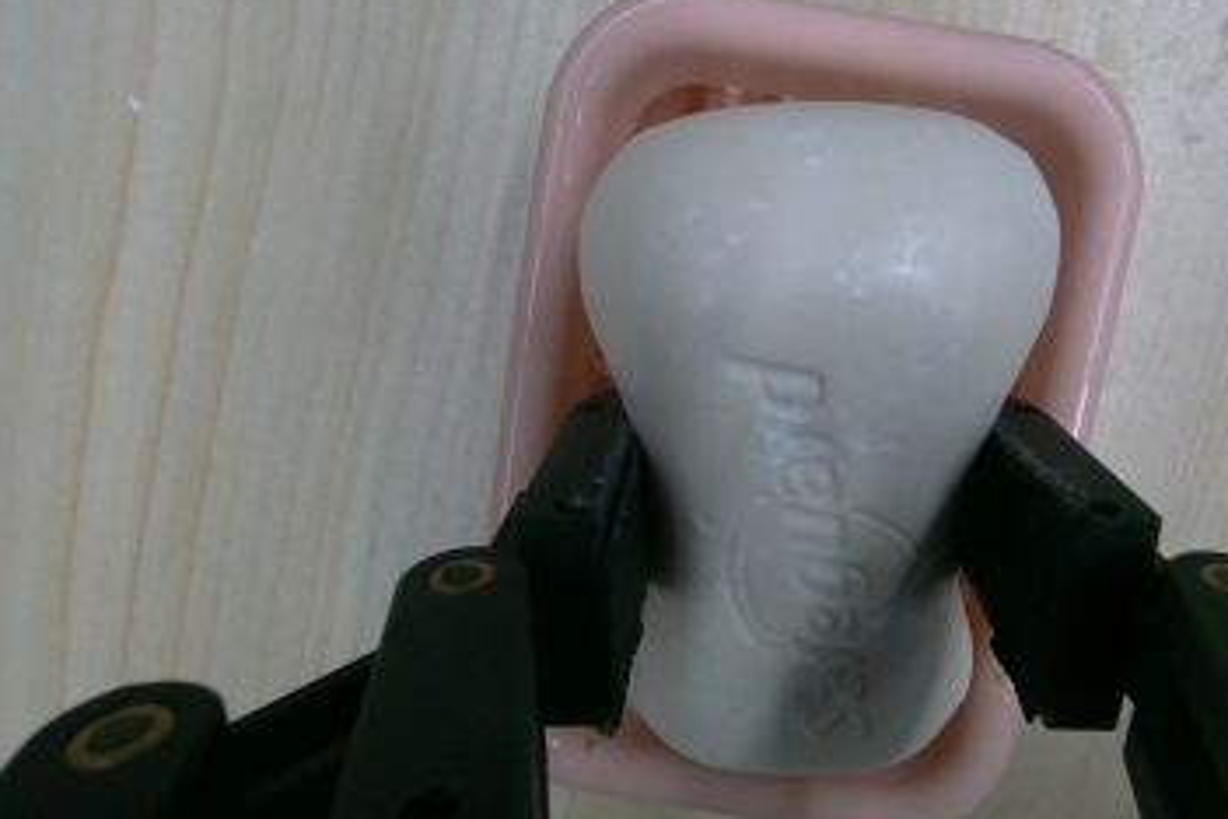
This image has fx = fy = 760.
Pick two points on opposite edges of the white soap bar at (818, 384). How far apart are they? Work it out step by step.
Actual span ≈ 7.5 cm
Opposite edges: (818, 106), (818, 771)
Span in pixels = 771 - 106 = 665 px
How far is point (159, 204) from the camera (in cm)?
14.1
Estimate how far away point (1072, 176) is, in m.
0.11
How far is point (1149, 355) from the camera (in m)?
0.14
